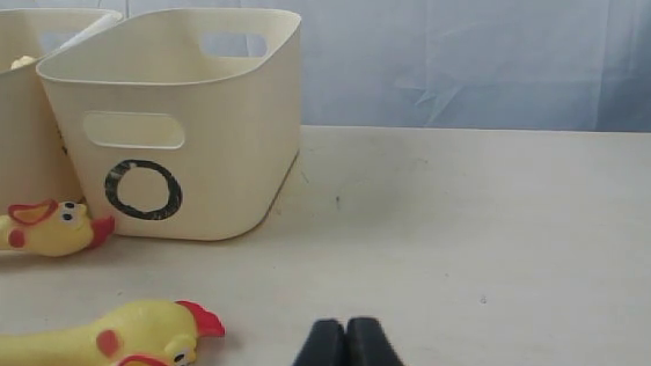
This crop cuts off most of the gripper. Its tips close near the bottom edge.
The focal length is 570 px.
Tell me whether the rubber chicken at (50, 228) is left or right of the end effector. left
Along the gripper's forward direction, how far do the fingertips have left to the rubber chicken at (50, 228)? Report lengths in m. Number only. 0.314
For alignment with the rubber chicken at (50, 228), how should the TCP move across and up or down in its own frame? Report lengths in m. 0.226 to the left, 0.100 down
